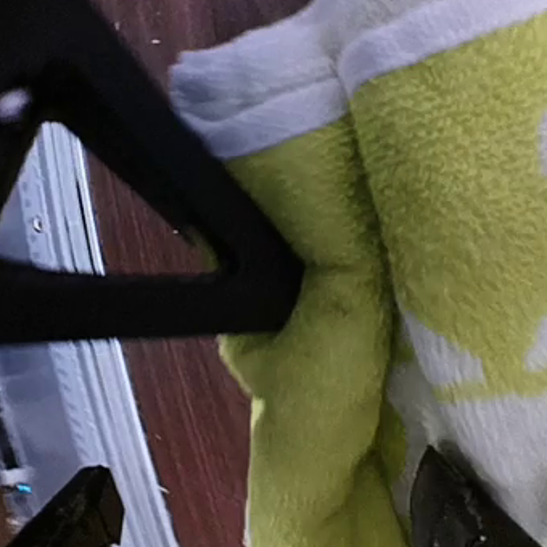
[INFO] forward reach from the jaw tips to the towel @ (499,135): 10 millimetres
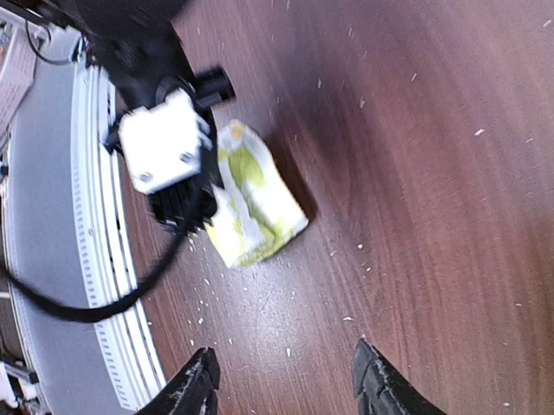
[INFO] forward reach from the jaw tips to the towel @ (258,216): 173 millimetres
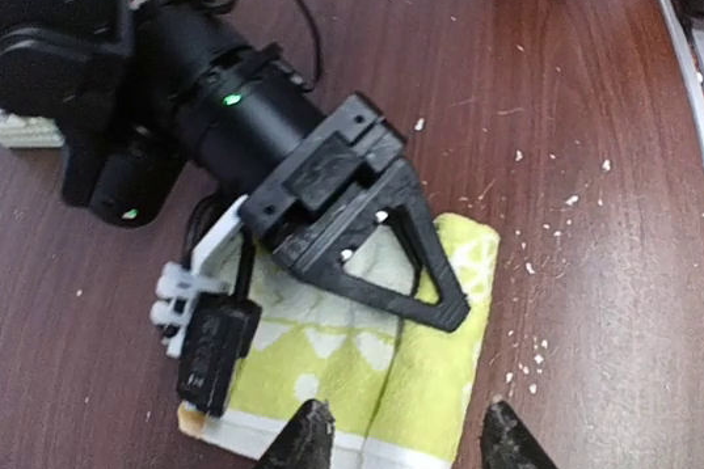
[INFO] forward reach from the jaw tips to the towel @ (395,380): 72 millimetres
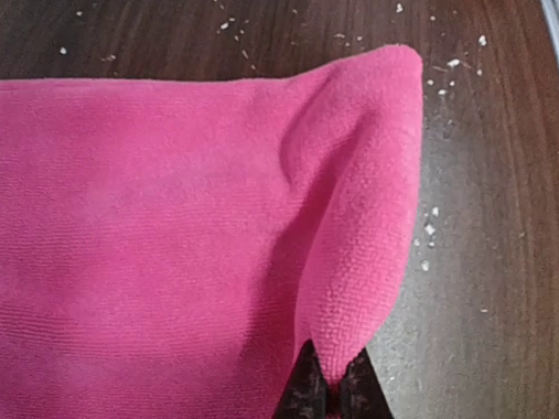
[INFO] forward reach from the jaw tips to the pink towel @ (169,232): 28 millimetres
